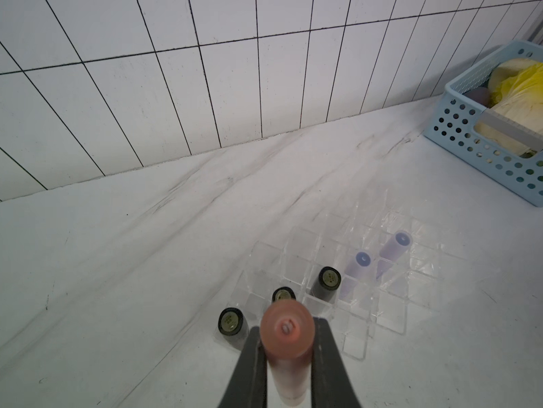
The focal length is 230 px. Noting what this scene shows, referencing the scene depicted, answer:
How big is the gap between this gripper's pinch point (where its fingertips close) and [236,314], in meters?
0.079

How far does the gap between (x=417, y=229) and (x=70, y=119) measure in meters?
0.467

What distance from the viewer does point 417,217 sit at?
0.307 metres

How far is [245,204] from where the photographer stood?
1.027 ft

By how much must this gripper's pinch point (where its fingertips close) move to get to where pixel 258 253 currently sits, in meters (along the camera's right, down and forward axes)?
(-0.017, 0.005, 0.180)

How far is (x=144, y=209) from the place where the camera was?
30.7 cm

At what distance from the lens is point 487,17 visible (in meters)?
0.402

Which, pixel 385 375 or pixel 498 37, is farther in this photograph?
pixel 498 37

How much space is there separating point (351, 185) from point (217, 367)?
0.267m

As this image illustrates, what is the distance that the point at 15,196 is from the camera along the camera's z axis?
1.112ft

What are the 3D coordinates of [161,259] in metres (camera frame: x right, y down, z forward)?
(-0.129, 0.061, 0.270)

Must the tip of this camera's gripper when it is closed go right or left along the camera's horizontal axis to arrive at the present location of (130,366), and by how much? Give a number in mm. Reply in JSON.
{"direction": "left", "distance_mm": 133}

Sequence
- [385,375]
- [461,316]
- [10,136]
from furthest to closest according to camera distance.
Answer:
[10,136]
[461,316]
[385,375]

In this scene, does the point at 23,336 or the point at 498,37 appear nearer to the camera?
the point at 23,336

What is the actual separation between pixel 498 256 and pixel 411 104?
0.294m

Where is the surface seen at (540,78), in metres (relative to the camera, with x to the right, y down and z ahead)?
(0.414, -0.182, 0.348)

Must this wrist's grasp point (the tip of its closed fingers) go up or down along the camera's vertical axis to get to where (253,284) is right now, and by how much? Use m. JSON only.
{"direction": "down", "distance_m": 0.034}

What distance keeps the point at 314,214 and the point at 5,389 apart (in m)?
0.340

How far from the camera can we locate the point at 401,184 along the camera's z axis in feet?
1.106

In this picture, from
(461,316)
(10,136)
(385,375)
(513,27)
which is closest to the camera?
(385,375)

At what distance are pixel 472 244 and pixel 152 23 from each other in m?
0.454

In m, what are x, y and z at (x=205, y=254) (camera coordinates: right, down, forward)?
(-0.079, 0.057, 0.274)

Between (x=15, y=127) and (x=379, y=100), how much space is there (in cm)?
56.4

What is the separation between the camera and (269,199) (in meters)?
0.318

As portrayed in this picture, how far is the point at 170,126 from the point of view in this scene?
1.139ft

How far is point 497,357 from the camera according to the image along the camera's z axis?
0.730ft

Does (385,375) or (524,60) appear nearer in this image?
(385,375)
